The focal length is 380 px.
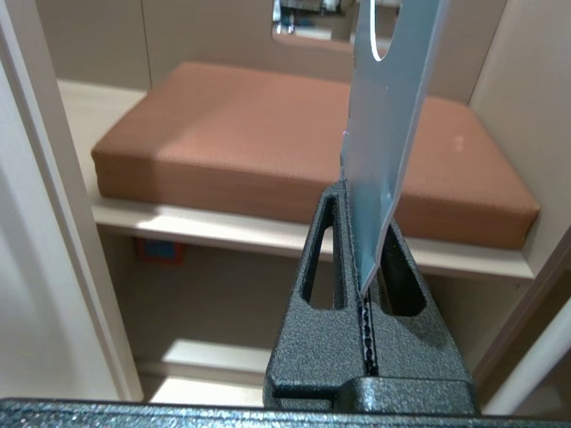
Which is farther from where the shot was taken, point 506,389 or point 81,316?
point 506,389

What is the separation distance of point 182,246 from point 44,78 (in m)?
0.65

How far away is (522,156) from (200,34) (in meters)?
0.72

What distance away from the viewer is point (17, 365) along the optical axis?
63.2cm

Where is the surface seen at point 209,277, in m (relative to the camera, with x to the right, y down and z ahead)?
(-0.187, 0.157, 0.959)

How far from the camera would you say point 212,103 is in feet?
2.37

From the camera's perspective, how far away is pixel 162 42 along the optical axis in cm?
91.0

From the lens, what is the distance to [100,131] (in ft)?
2.62

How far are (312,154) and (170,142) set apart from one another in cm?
21.9

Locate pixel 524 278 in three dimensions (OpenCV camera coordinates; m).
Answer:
(0.375, 0.101, 0.572)

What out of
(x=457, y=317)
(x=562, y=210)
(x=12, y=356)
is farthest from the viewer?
(x=457, y=317)

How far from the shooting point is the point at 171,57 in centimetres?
92.9

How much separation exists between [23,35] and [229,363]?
652mm

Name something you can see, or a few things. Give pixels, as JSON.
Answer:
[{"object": "sign", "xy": [385, 131]}]

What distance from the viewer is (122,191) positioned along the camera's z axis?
2.028 feet

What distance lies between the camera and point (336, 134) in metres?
0.68

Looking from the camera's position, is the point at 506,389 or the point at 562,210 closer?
the point at 562,210

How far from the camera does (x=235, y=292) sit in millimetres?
931
